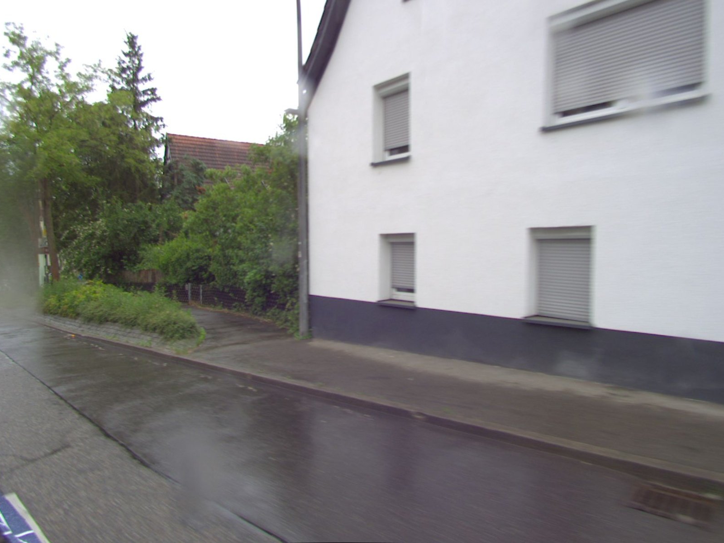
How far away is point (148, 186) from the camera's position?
26603mm

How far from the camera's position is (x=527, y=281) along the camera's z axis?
18.2ft

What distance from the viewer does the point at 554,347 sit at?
5389mm

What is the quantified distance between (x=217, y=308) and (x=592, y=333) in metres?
11.9

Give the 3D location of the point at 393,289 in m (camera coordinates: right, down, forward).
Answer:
(0.52, 0.30, 7.51)

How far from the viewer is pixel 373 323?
24.3 ft

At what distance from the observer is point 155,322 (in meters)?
9.48

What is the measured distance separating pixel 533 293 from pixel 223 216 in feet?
33.9

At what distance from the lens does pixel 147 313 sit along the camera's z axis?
10.1m

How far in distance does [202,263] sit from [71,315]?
490 centimetres

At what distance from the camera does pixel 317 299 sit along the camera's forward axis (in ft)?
27.7

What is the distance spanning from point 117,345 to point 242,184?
6.12 metres

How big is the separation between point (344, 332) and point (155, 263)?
1368 cm

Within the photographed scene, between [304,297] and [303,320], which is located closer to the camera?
[303,320]

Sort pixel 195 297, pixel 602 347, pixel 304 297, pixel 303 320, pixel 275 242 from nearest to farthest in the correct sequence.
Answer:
pixel 602 347 < pixel 303 320 < pixel 304 297 < pixel 275 242 < pixel 195 297

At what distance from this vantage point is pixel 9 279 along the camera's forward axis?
5335 cm

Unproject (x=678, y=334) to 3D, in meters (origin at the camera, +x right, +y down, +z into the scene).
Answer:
(3.08, 0.60, 4.52)

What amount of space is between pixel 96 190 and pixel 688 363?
30476 millimetres

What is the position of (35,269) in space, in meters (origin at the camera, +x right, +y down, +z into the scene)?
(-48.01, -0.24, 64.70)

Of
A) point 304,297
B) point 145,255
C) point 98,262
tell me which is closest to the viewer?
point 304,297

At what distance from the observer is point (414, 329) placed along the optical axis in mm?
6864

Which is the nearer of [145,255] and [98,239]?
[145,255]

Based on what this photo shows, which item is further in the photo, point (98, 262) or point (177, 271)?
point (98, 262)
